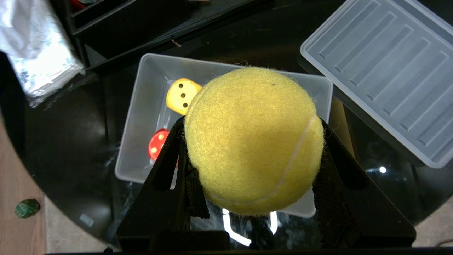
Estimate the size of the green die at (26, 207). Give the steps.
Actual size ≈ 6.8 cm
Edge pixels: (24, 199), (30, 216)
Size in the image = √((30 - 24)² + (216 - 199)²) = 18 px
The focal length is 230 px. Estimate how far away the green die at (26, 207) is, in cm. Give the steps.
Distance = focal length · actual size / size in the image = 230 · 6.8 / 18 = 86.9 cm
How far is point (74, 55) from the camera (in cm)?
41.4
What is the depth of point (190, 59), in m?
0.336
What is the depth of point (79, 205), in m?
0.394
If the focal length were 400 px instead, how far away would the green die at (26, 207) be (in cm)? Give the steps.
Distance = focal length · actual size / size in the image = 400 · 6.8 / 18 = 151.1 cm
